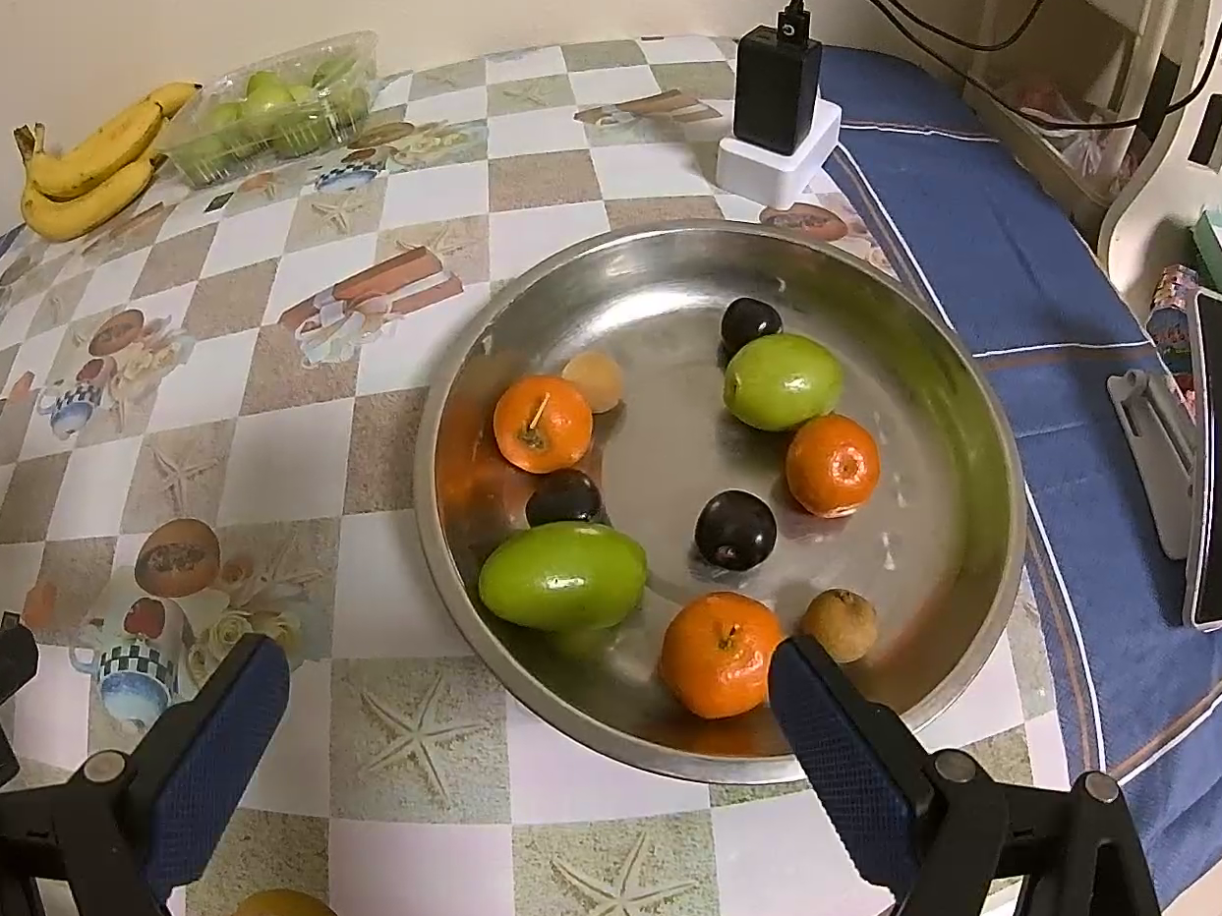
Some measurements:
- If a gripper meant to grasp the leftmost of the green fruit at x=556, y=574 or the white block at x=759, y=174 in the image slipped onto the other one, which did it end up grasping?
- The white block.
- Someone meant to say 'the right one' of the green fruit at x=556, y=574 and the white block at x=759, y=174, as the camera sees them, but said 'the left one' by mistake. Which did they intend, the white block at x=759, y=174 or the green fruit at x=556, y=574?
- The white block.
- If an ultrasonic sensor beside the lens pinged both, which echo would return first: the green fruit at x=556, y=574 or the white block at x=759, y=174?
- The green fruit.
